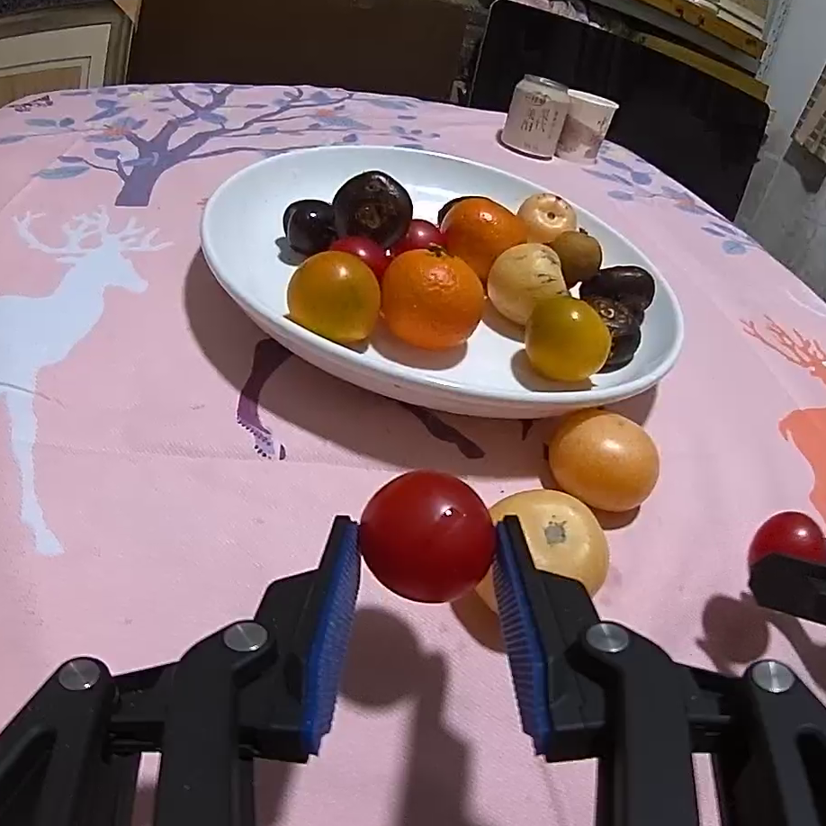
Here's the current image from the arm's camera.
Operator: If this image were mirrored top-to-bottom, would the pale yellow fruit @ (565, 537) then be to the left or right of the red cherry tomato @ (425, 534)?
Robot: right
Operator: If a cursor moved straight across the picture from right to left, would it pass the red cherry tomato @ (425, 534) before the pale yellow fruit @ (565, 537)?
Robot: no
